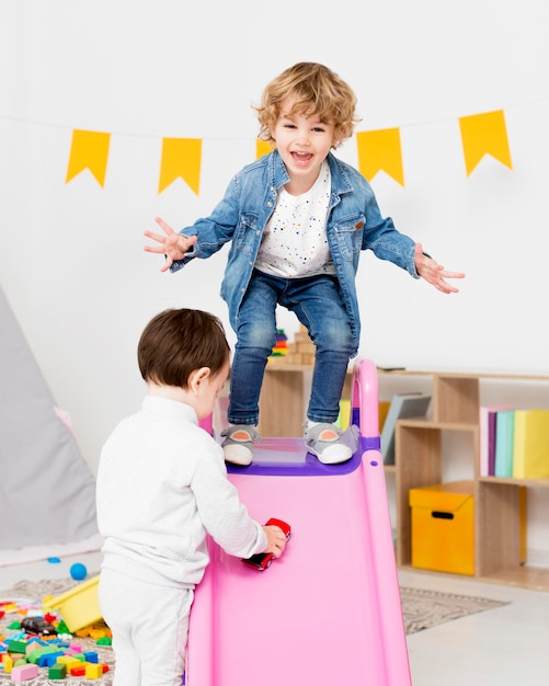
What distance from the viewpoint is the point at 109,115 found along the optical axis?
3.86 m

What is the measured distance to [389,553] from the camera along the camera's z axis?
1563 millimetres

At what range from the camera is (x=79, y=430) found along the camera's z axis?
3957 mm

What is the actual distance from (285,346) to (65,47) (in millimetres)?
1612

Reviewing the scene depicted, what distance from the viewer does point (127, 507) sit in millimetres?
1398

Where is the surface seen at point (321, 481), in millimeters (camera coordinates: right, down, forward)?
(78, 229, 1647)

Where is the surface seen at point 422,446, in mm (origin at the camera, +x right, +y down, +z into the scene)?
(464, 324, 3123)

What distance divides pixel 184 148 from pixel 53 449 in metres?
1.06

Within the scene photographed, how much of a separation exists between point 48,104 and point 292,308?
8.06 ft

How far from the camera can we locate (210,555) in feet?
5.04

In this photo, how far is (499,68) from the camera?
120 inches

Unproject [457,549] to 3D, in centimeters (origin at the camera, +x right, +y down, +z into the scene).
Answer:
(54, 61, 294)

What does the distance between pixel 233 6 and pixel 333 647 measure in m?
2.72

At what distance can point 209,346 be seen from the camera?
1464 mm

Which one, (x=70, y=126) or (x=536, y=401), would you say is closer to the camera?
(x=536, y=401)

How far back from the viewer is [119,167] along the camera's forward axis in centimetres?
384

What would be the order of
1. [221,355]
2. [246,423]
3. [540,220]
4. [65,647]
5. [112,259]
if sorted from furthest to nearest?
[112,259], [540,220], [65,647], [246,423], [221,355]

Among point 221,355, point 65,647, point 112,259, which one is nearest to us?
point 221,355

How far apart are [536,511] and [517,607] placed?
1.75 feet

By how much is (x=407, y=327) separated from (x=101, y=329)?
127 centimetres

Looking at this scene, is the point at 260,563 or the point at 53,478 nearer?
the point at 260,563

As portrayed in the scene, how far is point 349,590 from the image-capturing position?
1.55 meters
